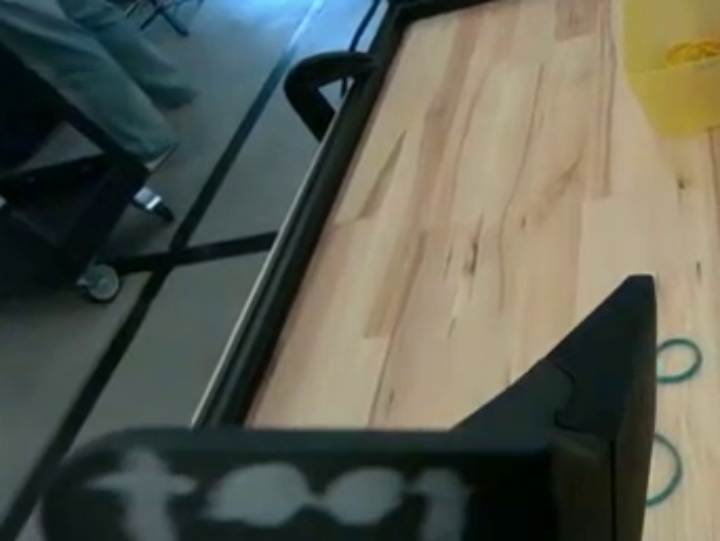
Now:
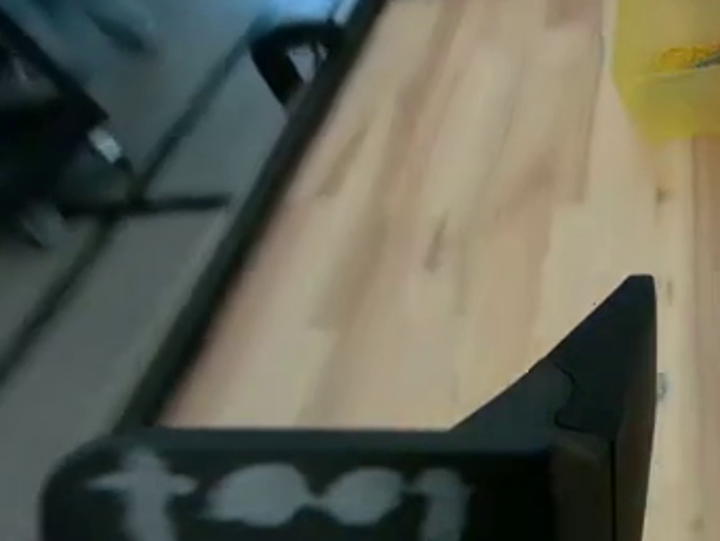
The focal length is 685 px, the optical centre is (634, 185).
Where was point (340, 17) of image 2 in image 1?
[361, 49]
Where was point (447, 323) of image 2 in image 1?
[492, 320]
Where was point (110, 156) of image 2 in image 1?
[152, 209]
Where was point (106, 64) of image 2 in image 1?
[142, 122]
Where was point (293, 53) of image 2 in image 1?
[323, 87]
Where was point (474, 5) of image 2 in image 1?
[488, 25]
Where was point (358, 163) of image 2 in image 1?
[395, 182]
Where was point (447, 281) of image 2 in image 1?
[488, 282]
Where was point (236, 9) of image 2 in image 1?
[260, 56]
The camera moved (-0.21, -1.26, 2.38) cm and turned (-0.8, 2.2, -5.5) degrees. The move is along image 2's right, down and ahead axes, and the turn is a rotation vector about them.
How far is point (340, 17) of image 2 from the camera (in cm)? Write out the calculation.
In image 1: (361, 49)
Lens distortion: small
Without the rotation = (361, 49) rotated by (0.8, -2.2, 5.5) degrees = (344, 9)
Parallax in y = 9 - 17 = -8 px, too small to triangulate
Depth by eye ≈ 66.1 cm
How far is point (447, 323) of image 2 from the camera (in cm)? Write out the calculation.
In image 1: (492, 320)
Lens distortion: small
Without the rotation = (492, 320) rotated by (0.8, -2.2, 5.5) degrees = (453, 296)
Parallax in y = 296 - 323 = -27 px
Pixels from centre = 296 - 185 = 111 px
Depth = (focal length × move down - pixels from centre × move ahead) / parallax = (685 × (-1.26) - 111 × 2.38) / (-27) = (-863.1 - 264.18) / (-27) = -1127.28 / (-27) = 41.8 cm
